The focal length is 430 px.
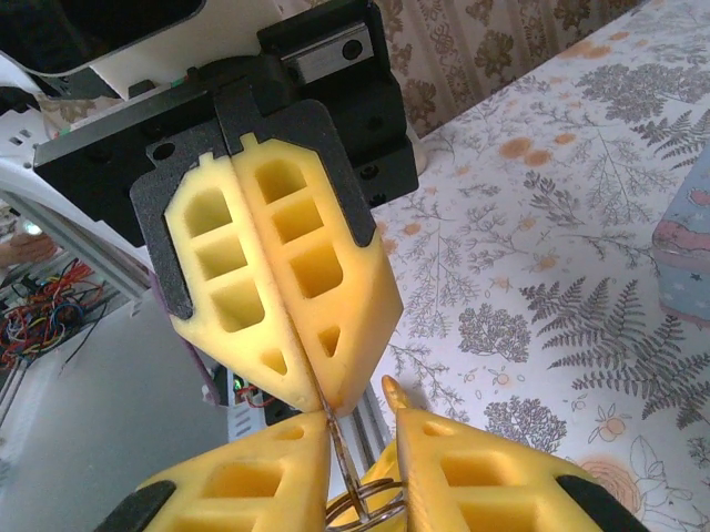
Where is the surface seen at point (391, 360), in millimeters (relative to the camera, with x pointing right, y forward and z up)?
(30, 403, -88)

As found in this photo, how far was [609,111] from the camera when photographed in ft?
1.61

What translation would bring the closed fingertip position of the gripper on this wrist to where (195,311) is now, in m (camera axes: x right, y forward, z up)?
(-0.037, 0.003, 0.025)

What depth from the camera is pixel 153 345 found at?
616 mm

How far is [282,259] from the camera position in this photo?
0.10 meters

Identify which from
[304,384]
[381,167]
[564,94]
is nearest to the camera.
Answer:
[304,384]

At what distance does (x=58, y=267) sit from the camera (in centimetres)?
98.8

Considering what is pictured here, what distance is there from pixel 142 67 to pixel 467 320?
0.33 meters

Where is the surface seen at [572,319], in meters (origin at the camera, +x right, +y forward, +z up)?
(0.172, 0.345, -0.043)

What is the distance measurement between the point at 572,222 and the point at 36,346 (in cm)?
87.8

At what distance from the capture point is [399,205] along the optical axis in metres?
0.56

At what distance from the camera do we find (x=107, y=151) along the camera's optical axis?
116 mm

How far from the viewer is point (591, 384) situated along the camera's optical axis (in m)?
0.31

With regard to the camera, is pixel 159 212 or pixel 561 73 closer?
pixel 159 212

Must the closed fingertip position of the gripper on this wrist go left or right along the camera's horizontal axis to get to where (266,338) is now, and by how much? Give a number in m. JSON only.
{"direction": "left", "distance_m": 0.021}

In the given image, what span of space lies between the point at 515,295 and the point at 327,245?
1.069 ft

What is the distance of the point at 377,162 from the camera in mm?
149

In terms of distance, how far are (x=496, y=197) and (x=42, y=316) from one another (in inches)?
32.59

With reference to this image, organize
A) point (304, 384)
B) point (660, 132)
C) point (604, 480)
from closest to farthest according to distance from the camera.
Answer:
point (304, 384) → point (604, 480) → point (660, 132)

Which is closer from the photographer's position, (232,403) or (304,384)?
(304,384)

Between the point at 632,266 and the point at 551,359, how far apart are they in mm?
106

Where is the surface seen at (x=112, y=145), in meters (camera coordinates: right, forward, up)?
(-0.066, 0.115, 0.032)

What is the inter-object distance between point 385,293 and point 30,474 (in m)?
0.67

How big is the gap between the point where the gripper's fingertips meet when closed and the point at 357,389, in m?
0.009

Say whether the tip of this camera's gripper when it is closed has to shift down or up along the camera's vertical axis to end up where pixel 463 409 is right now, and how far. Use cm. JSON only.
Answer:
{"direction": "down", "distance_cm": 7.7}

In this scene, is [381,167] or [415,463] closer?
[415,463]

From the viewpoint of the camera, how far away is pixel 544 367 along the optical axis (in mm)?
330
